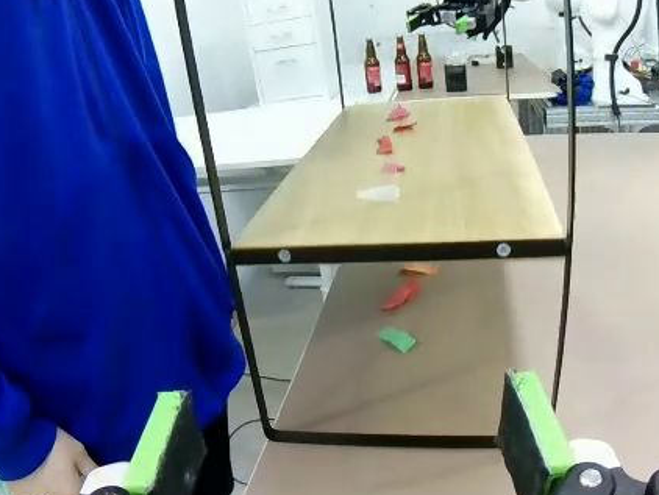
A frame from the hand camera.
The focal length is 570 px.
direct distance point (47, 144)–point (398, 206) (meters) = 0.32
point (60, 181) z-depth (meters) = 0.47
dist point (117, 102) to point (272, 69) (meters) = 1.67
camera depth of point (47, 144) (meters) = 0.46
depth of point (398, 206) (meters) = 0.36
